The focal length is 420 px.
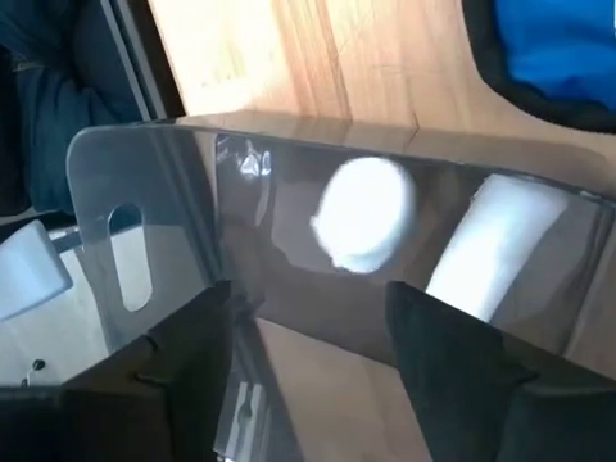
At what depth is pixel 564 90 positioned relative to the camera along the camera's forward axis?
0.112 m

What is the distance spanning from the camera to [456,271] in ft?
0.567

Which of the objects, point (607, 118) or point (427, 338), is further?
point (607, 118)

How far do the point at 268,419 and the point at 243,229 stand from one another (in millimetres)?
143

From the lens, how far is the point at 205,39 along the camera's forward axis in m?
0.202

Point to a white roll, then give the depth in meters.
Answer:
(483, 257), 0.167 meters

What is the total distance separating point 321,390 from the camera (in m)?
0.261

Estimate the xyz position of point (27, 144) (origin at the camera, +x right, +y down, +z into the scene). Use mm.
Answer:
(-394, -122, 551)

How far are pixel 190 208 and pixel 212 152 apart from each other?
1.69 inches

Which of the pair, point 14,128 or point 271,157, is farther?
point 14,128

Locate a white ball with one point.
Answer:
(365, 211)

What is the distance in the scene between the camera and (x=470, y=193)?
0.569 ft

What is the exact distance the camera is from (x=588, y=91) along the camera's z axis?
0.110m

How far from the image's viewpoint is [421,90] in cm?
16.7

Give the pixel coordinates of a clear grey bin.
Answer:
[162,193]

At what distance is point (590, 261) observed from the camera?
16.4cm

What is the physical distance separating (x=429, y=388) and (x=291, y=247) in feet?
0.484

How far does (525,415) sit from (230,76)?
0.620 ft

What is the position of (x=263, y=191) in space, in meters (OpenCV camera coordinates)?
(-0.024, -0.021, 0.222)

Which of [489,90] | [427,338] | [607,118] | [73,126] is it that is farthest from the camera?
[73,126]
